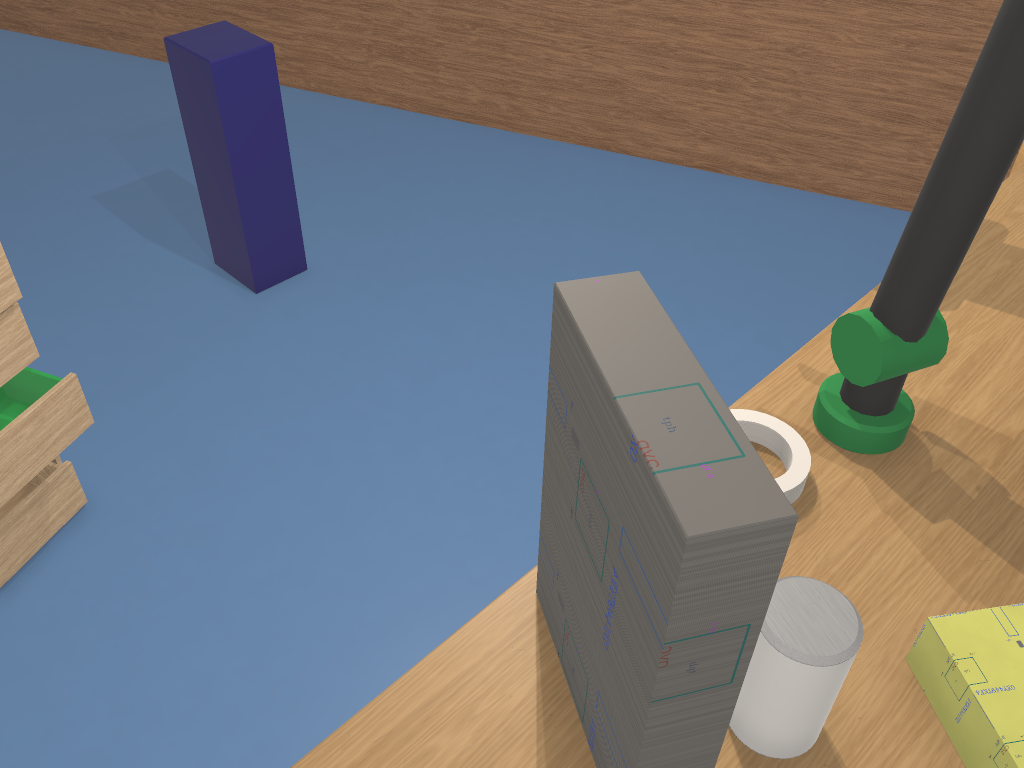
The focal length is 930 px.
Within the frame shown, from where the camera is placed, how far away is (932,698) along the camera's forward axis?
2.173ft

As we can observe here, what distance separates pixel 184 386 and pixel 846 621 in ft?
6.43

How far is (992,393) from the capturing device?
92.4 centimetres

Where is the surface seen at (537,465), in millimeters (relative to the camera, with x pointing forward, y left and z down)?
(2074, -57, 182)

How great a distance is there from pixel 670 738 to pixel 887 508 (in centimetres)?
38.6

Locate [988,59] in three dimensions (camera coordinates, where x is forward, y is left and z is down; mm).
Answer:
(625, -321, -219)

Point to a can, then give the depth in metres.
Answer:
(796, 667), 0.560 metres

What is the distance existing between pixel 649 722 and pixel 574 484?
0.467 ft

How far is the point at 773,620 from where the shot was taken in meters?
0.57

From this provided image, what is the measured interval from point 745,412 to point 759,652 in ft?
1.05

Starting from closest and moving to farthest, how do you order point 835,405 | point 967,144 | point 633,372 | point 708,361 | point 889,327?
1. point 633,372
2. point 967,144
3. point 889,327
4. point 835,405
5. point 708,361

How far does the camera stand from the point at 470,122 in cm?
335.7

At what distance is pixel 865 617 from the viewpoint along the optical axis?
0.72 m

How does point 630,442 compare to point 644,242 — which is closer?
point 630,442

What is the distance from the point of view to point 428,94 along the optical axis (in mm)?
3352

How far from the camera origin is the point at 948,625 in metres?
0.65

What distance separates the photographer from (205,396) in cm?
222.7
